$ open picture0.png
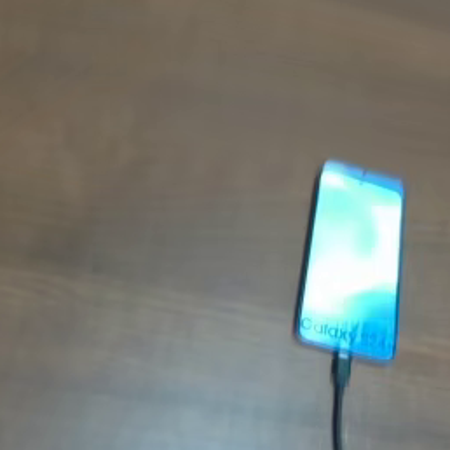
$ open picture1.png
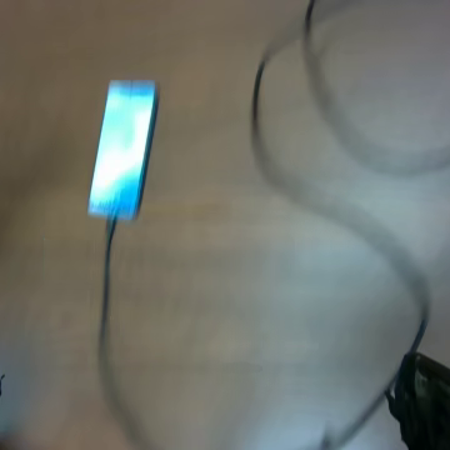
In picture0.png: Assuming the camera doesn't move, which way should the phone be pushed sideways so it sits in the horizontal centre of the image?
left
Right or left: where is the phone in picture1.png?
left
